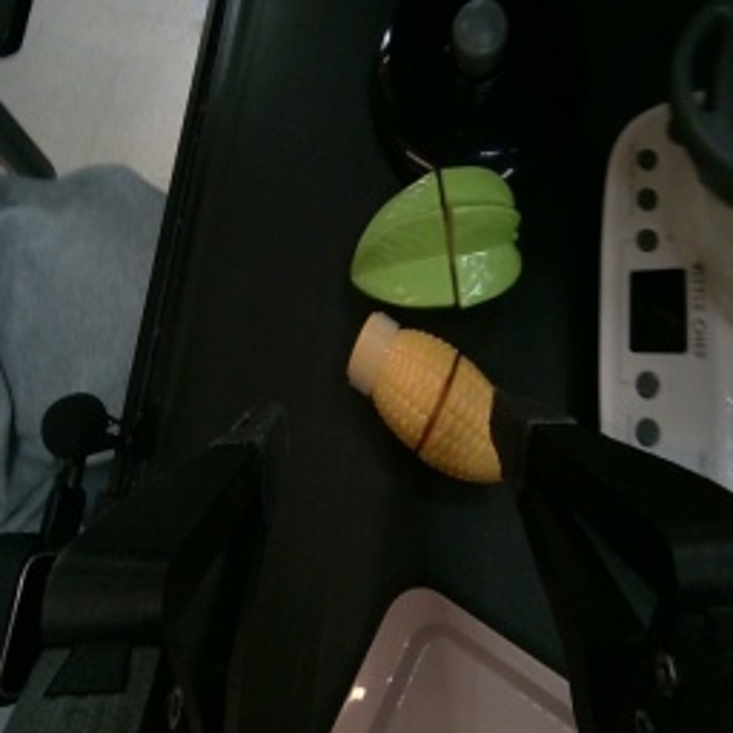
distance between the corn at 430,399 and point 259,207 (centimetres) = 13.9
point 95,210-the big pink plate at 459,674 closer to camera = big pink plate at 459,674
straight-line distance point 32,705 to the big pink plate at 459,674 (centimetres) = 16.5
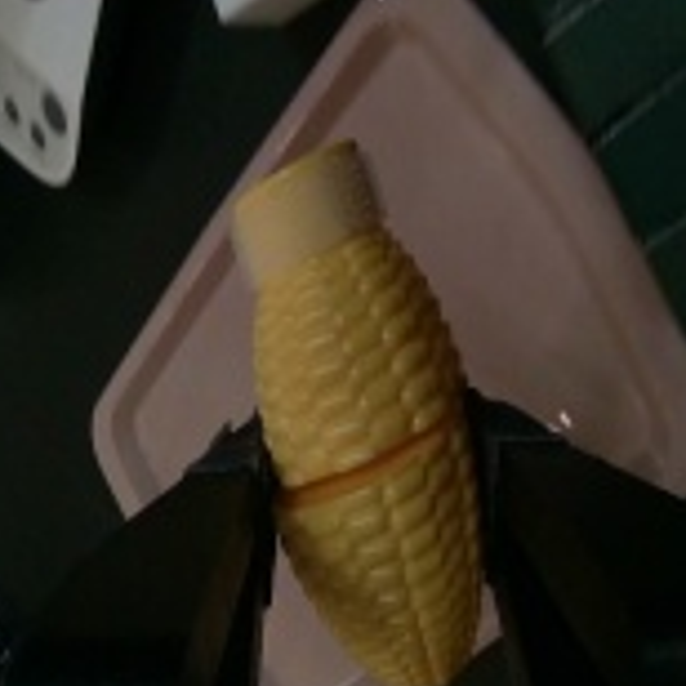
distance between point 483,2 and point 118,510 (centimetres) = 23.2
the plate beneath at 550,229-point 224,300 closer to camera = plate beneath at 550,229
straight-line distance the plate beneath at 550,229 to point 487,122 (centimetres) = 3.1
